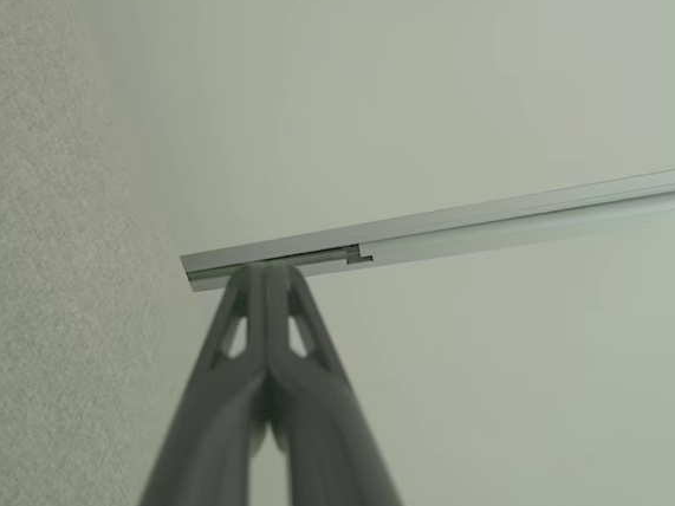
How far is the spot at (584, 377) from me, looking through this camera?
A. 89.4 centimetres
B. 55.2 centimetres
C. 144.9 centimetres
A
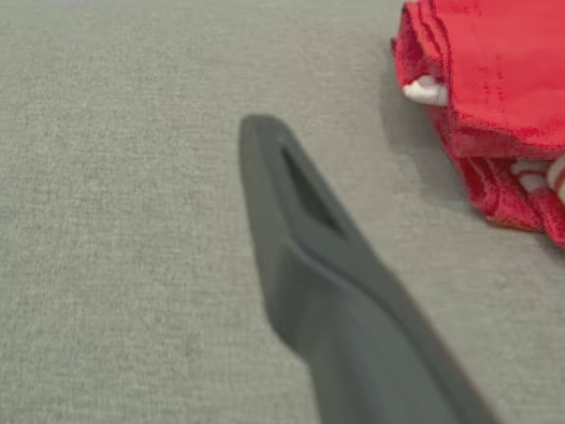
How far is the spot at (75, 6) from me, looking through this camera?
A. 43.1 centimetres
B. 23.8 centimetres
A
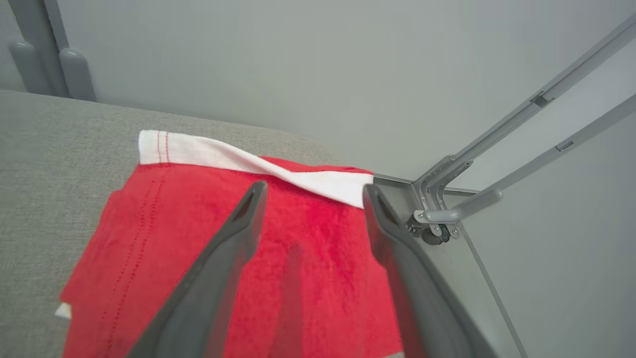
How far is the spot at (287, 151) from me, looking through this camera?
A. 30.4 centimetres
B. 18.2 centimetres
A
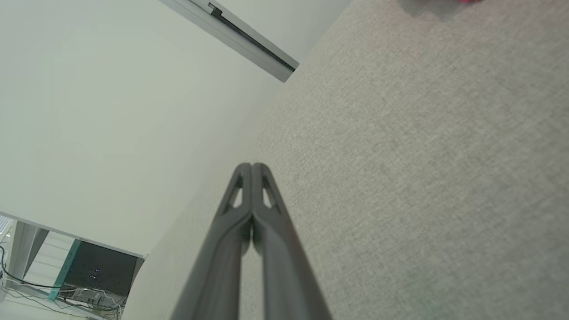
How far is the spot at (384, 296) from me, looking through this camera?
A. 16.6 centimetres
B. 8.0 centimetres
A
